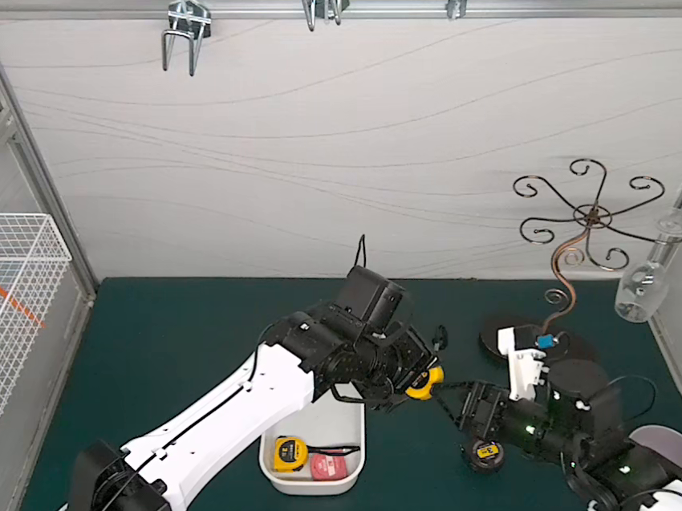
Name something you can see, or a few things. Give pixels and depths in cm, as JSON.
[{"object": "clear wine glass", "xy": [637, 290], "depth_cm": 90.2}]
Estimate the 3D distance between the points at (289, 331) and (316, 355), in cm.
4.1
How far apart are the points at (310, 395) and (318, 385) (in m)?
0.014
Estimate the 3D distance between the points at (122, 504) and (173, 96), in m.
0.690
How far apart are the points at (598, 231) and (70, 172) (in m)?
0.904
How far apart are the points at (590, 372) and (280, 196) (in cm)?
68.7
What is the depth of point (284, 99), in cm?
95.7
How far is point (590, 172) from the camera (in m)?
0.942
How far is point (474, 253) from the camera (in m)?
1.229
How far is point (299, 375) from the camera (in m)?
0.554
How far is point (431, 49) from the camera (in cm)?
90.1
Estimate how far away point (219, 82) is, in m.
0.925
